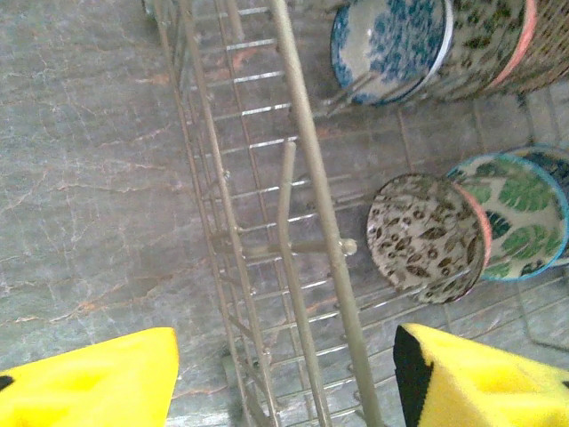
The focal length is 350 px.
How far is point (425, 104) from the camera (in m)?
0.43
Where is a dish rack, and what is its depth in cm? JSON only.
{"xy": [242, 46], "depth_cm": 35.1}
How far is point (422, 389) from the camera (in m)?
0.07
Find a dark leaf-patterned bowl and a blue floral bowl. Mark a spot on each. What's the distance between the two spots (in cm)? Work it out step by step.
Dark leaf-patterned bowl: pixel (425, 235), depth ≈ 35.3 cm
Blue floral bowl: pixel (397, 39), depth ≈ 32.9 cm
Gap across the image ≈ 19.0 cm
Depth gap = 35.3 - 32.9 = 2.4 cm
Distance = sqrt(gap across the image^2 + depth gap^2) = sqrt(19.0^2 + 2.4^2) = 19.2 cm
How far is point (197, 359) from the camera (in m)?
0.31
